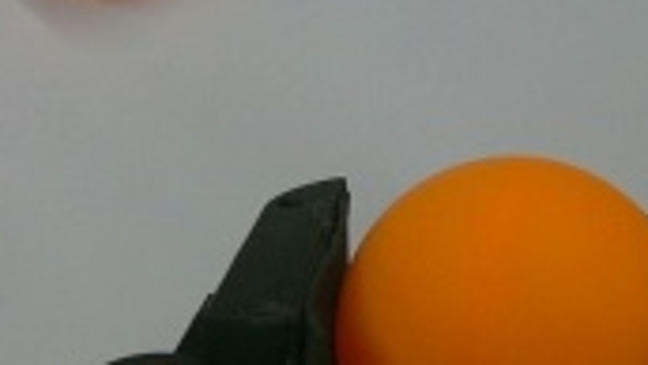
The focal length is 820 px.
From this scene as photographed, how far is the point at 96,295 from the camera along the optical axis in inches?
8.09

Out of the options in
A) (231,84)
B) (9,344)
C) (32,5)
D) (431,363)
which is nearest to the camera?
(431,363)

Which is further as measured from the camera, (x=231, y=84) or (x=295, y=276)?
(x=231, y=84)

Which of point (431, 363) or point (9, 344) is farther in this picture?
point (9, 344)

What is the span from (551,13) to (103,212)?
0.484 ft

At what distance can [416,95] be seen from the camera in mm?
238

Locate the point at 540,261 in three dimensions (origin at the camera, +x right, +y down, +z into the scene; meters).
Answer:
(0.020, 0.007, 0.073)

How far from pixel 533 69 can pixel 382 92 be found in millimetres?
47

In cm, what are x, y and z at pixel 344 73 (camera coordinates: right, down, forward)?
(0.7, -3.2, 24.4)

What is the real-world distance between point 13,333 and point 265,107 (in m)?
0.09

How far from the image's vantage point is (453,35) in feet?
0.82

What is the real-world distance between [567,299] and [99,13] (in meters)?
0.22

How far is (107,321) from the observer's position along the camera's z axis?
0.659ft

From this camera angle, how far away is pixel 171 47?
0.827 feet

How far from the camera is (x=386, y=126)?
0.23m

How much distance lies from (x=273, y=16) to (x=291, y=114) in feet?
0.13

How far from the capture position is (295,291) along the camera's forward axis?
0.08 meters

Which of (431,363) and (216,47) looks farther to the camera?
(216,47)

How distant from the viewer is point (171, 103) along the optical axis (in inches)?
9.44

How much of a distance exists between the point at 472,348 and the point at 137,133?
0.578 feet

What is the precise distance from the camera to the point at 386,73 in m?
0.24

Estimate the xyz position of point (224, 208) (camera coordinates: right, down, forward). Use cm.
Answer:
(-2.5, 0.7, 21.8)

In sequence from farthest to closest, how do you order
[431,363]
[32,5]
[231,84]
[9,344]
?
1. [32,5]
2. [231,84]
3. [9,344]
4. [431,363]
